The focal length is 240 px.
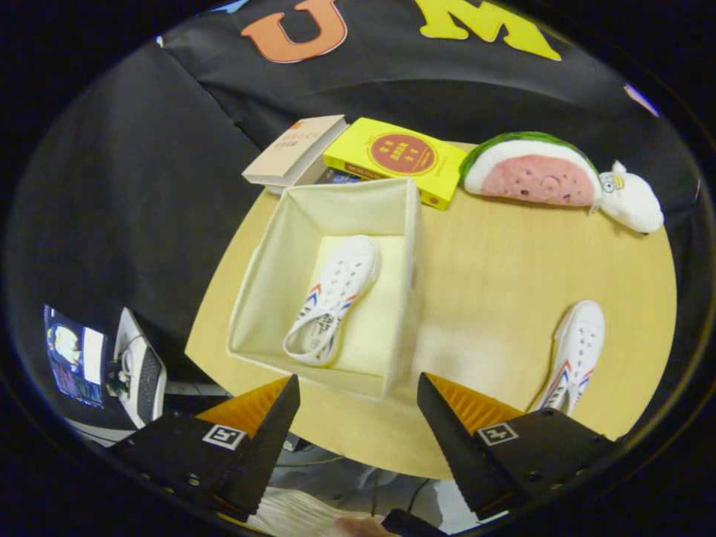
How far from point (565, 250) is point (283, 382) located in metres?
0.46

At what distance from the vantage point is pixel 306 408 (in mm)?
321

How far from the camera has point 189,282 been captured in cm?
73.5

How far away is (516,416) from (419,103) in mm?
706

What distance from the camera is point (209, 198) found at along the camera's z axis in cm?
71.3

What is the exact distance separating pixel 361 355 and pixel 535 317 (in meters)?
0.27

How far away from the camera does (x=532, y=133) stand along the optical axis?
0.868ft

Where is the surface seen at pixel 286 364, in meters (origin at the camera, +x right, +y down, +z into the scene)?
(-0.087, 0.132, 0.260)

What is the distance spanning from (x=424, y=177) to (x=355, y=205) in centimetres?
16.3

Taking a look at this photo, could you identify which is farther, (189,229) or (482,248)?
(189,229)

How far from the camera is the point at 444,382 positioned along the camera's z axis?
11.9 cm

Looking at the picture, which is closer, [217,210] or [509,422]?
[509,422]

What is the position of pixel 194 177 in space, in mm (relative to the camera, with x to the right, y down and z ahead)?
(-569, -368, 628)

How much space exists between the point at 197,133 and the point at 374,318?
2.905ft

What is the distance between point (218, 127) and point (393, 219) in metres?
0.81

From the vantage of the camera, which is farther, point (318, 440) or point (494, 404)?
point (318, 440)

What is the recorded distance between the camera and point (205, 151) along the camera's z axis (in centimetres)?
61.7

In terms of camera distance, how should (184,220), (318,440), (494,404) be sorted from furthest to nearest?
1. (184,220)
2. (318,440)
3. (494,404)

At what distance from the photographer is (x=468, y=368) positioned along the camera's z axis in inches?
10.98

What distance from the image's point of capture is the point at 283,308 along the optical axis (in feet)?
1.08

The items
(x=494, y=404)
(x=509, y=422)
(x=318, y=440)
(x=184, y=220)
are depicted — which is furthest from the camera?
(x=184, y=220)

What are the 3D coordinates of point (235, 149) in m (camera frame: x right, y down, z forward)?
(-0.464, -0.517, 0.710)

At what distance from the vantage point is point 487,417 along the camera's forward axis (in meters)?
0.07
